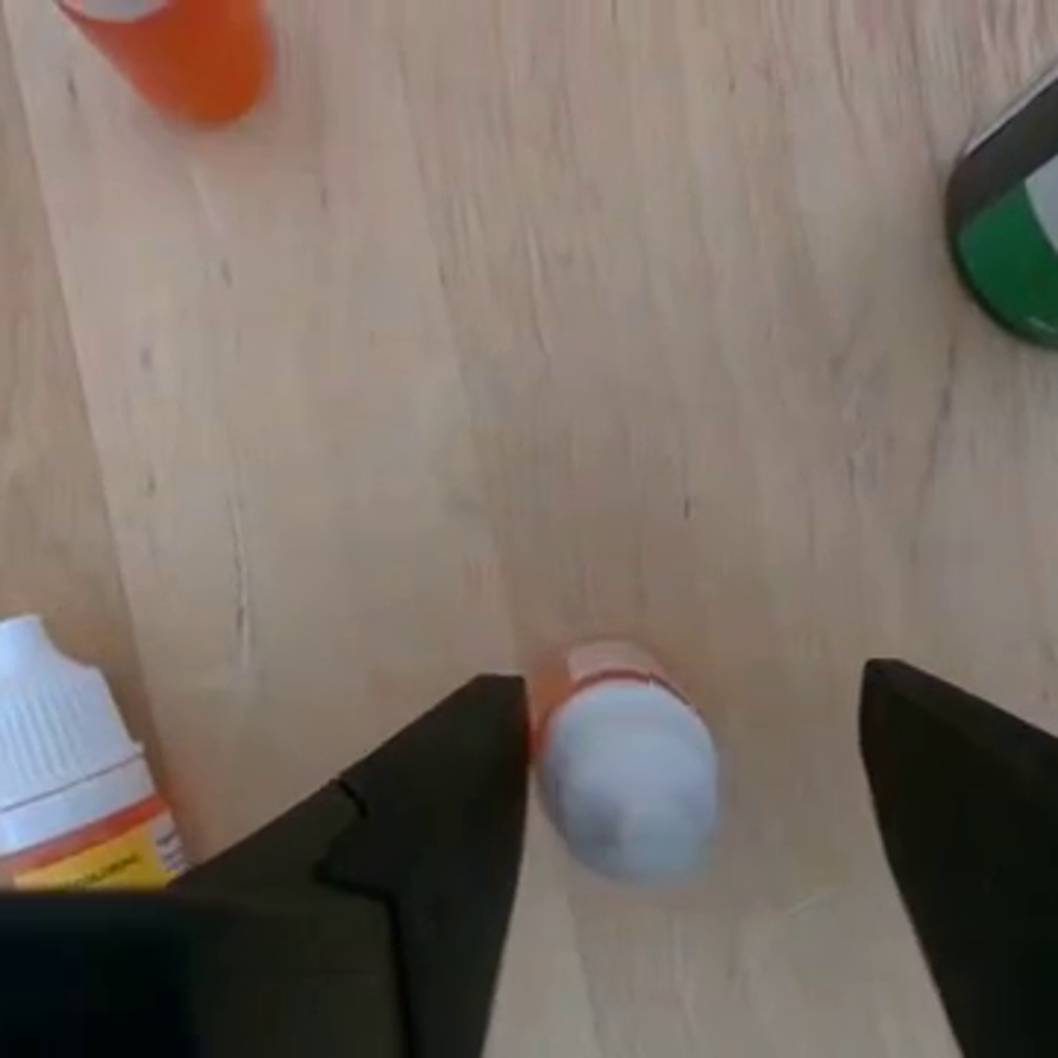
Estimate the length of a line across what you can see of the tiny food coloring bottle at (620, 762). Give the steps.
Real span ≈ 1.7 cm
Edges: (540, 776), (714, 747)
Span in the image = sqrt((714 - 540)^2 + (776 - 747)^2) = 176 px
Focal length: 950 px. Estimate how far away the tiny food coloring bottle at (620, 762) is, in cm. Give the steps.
Distance = focal length * real span / span in the image = 950 * 1.7 / 176 = 9.2 cm
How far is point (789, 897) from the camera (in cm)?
12.3
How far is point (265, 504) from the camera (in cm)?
12.0
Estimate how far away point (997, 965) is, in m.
0.08
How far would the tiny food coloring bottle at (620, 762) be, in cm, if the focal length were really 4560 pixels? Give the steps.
Distance = focal length * real span / span in the image = 4560 * 1.7 / 176 = 44.0 cm
